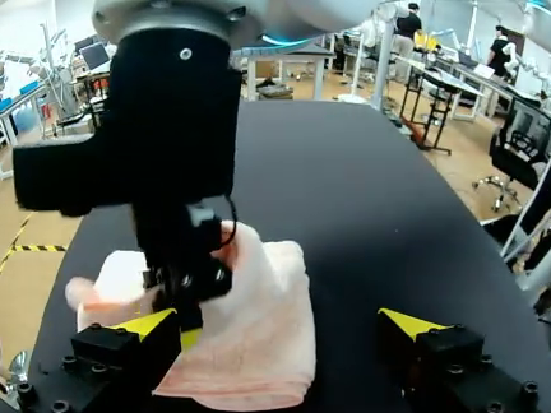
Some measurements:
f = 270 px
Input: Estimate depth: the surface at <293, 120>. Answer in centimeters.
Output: around 64.3 centimeters
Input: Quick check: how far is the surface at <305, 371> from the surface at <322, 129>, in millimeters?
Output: around 531 millimeters
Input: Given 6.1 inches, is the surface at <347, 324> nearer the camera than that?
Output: no
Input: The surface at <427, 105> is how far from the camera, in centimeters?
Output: around 291.4 centimeters
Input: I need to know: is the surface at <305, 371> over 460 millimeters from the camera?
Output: no
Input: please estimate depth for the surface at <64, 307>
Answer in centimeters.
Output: around 24.2 centimeters
